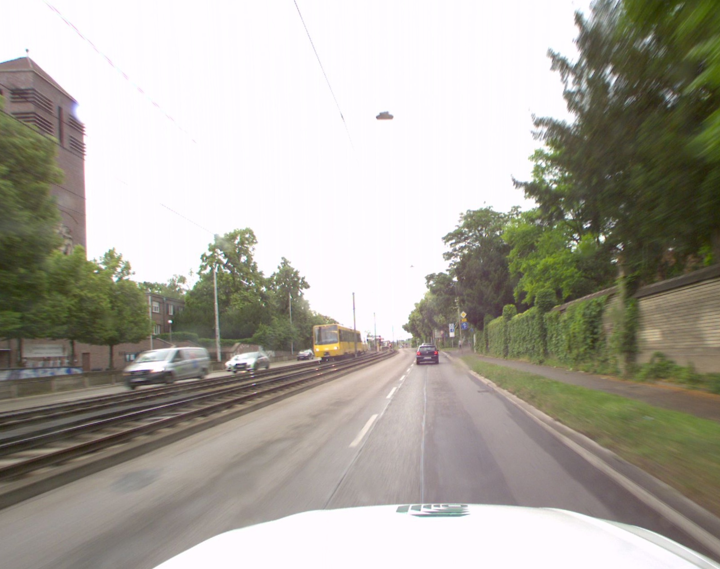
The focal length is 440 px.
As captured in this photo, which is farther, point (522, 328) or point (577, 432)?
point (522, 328)

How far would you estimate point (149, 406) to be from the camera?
1254 cm

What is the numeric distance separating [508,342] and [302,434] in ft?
74.9

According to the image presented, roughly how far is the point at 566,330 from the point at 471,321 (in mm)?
21612

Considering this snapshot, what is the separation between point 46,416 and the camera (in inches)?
506

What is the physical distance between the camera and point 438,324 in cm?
7623

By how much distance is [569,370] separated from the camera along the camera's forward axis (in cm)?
1585

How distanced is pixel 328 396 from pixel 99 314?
110 ft

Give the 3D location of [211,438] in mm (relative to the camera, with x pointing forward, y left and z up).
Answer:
(7897, 2553, -2692)

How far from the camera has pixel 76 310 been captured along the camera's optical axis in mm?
39394

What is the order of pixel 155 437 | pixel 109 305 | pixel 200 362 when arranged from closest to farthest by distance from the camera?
1. pixel 155 437
2. pixel 200 362
3. pixel 109 305

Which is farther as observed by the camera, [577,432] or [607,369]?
[607,369]

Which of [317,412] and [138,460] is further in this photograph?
[317,412]

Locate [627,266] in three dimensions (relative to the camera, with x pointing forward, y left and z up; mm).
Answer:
(12363, -8123, 595)

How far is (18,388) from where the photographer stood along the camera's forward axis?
72.0 ft

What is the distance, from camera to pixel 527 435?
6573 mm

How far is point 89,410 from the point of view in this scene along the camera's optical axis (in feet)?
40.1

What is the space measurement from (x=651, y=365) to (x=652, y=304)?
5.43ft

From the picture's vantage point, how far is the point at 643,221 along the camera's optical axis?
801 centimetres

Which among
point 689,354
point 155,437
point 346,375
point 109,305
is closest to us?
point 155,437

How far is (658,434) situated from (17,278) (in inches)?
1145

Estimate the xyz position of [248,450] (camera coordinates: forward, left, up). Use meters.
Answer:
(6.84, 1.69, -2.54)

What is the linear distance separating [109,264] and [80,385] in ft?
72.9
